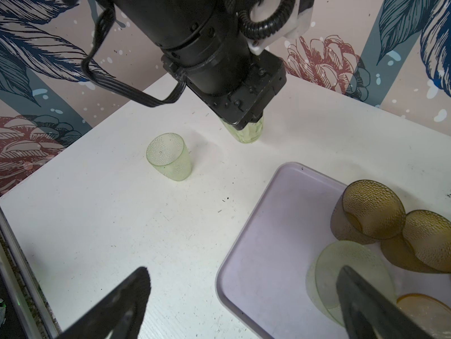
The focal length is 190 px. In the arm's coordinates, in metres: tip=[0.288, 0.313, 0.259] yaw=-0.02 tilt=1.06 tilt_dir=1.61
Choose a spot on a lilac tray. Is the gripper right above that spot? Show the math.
Lilac tray: at (285, 234)
Going straight down, the gripper lands at: (258, 292)
Offset right in the picture ≈ 0.051 m
Offset up in the picture ≈ 0.081 m
Picture right, in the arm's axes = (cos(yaw), sin(yaw)) = (cos(-0.02), sin(-0.02)) = (1.000, -0.020)
Picture up, in the arm's axes = (-sin(yaw), cos(yaw)) = (0.020, 1.000)
Move = offset right × picture right + offset up × picture up = 0.051 × (1.000, -0.020) + 0.081 × (0.020, 1.000) = (0.053, 0.080) m
Target = tip + move = (0.288, 0.313) + (0.053, 0.080) = (0.341, 0.393) m
Distance to move = √(0.053² + 0.080²) = 0.096 m
Lined up (within 0.02 m)? 0.096 ≥ 0.02, so no
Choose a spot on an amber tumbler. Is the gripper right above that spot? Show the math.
Amber tumbler: at (430, 249)
Going straight down, the gripper lands at: (258, 292)
Offset right in the picture ≈ 0.256 m
Offset up in the picture ≈ 0.048 m
Picture right, in the arm's axes = (cos(yaw), sin(yaw)) = (cos(-0.02), sin(-0.02)) = (1.000, -0.020)
Picture up, in the arm's axes = (-sin(yaw), cos(yaw)) = (0.020, 1.000)
Move = offset right × picture right + offset up × picture up = 0.256 × (1.000, -0.020) + 0.048 × (0.020, 1.000) = (0.257, 0.043) m
Target = tip + move = (0.288, 0.313) + (0.257, 0.043) = (0.545, 0.356) m
Distance to move = √(0.257² + 0.043²) = 0.261 m
Lined up (within 0.02 m)? 0.261 ≥ 0.02, so no
